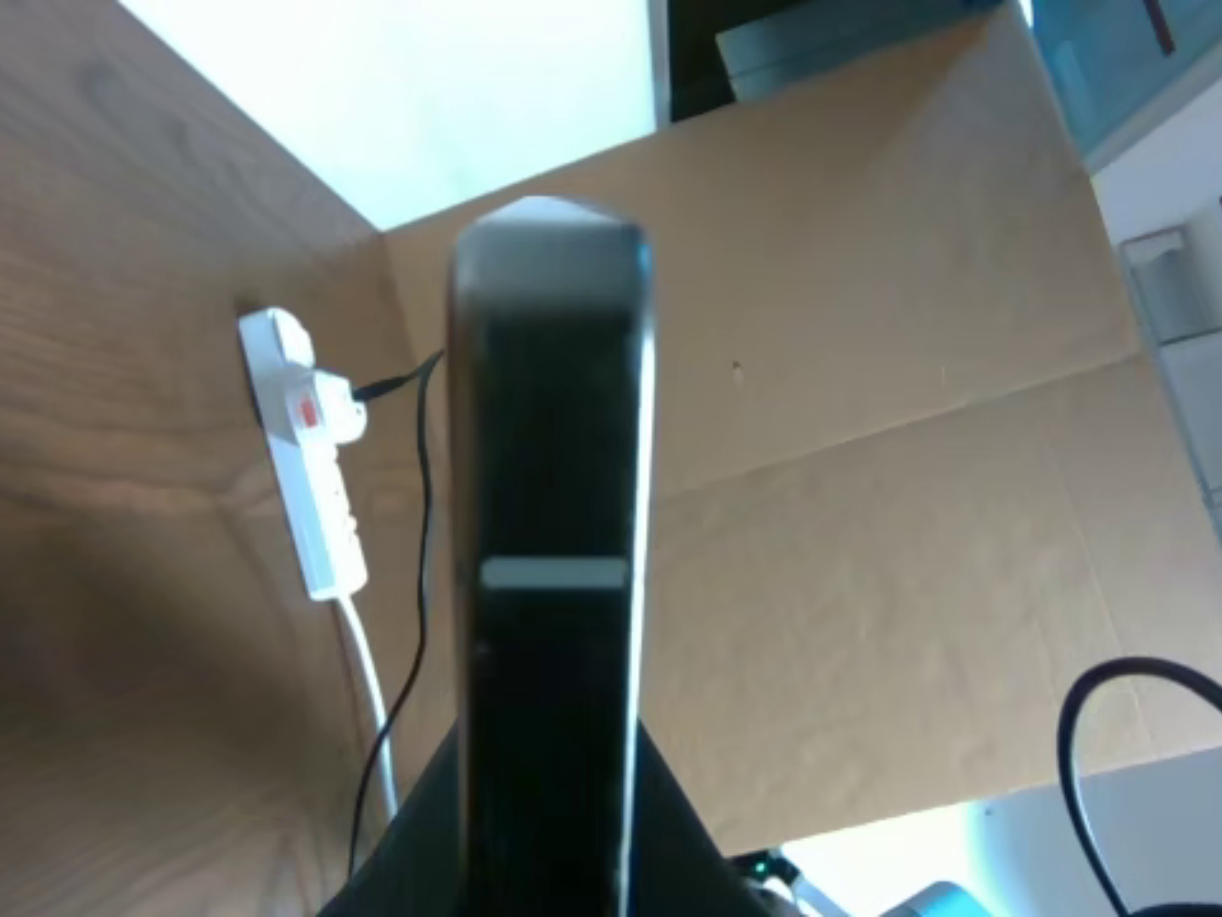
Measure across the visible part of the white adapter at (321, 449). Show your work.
Real size ≈ 20.3 cm
Opposite edges: (286, 312), (358, 588)
Size in pixels = √((358 − 286)² + (588 − 312)²) = 285 px
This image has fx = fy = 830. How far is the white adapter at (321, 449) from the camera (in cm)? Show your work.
Distance = focal length × real size / size in pixels = 830 × 20.3 / 285 = 59.1 cm
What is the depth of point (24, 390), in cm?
35.6
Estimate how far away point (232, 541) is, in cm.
49.0
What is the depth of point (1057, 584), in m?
0.88
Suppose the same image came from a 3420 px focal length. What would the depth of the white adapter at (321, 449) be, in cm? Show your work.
Distance = focal length × real size / size in pixels = 3420 × 20.3 / 285 = 243.6 cm
